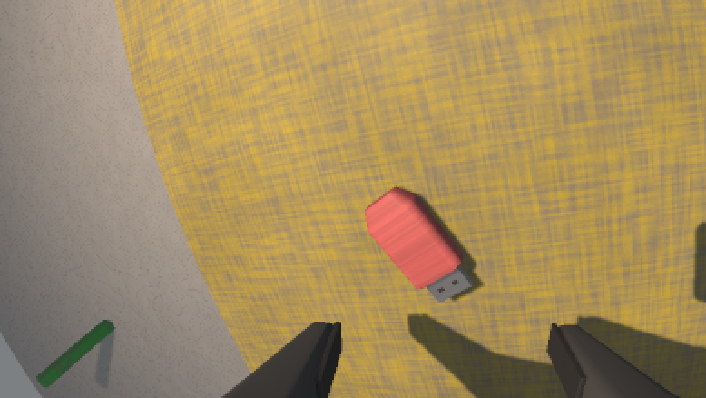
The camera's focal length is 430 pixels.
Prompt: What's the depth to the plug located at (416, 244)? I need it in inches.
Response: 5.3

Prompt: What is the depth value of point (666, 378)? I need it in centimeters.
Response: 12.9

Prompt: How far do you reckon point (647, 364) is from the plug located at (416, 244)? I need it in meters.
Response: 0.105

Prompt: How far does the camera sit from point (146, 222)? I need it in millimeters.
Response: 1321

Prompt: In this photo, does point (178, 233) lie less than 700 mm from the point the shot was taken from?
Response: no

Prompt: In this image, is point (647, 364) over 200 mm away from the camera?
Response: no

